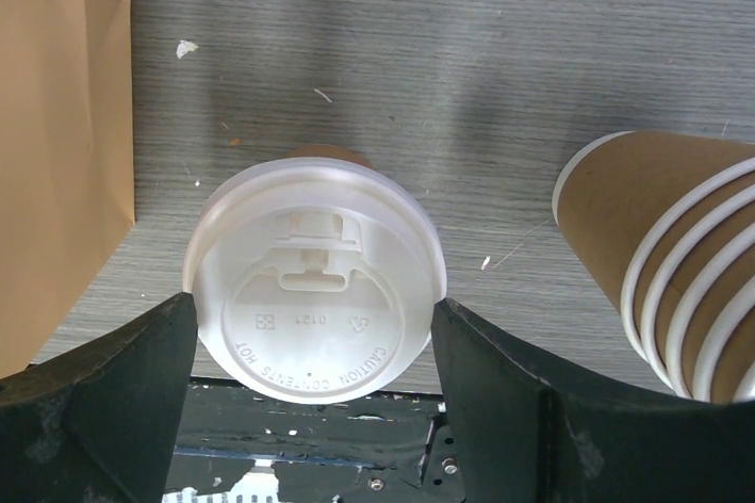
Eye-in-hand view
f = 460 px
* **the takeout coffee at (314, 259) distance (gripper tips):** 0.8 inches.
